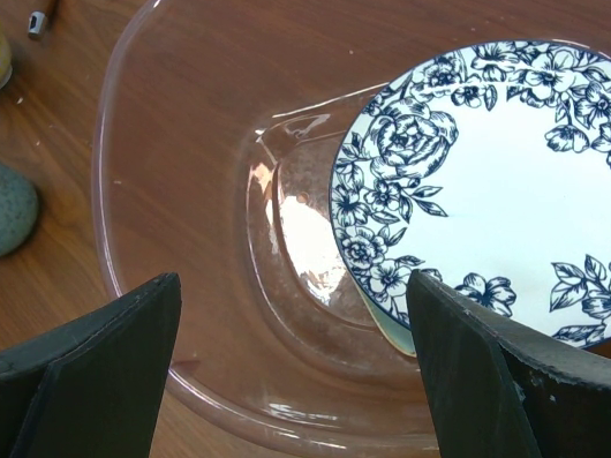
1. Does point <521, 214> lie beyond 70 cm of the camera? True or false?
false
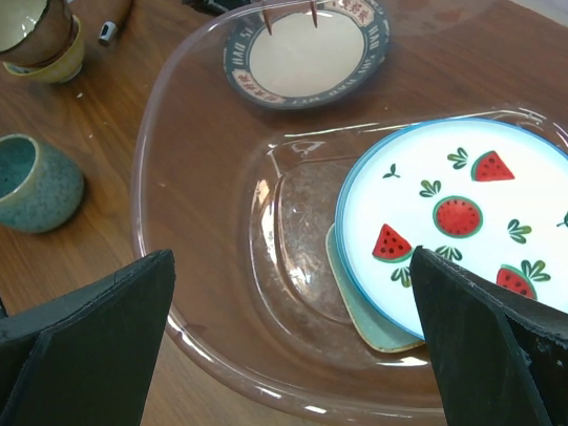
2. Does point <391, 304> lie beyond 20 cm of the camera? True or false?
true
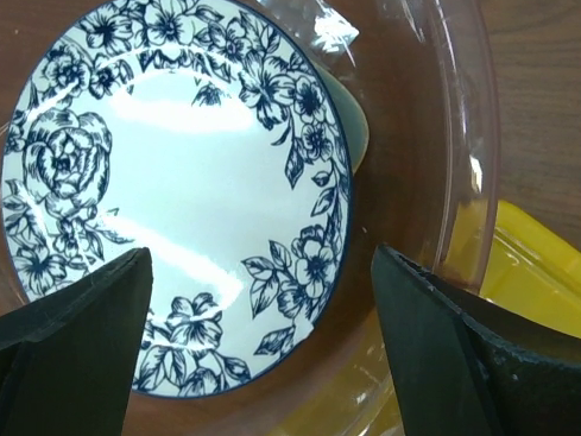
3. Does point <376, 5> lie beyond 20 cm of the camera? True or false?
true
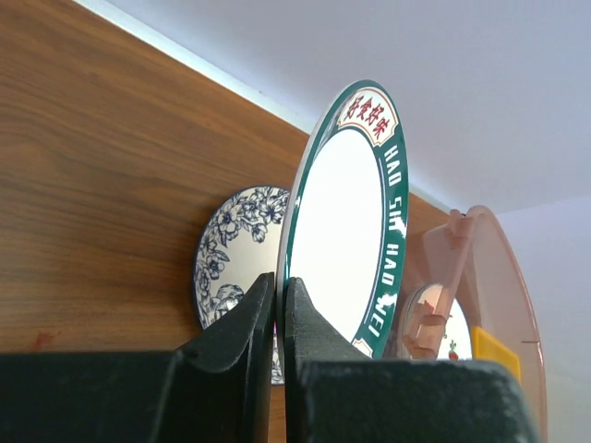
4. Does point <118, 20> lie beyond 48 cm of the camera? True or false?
false
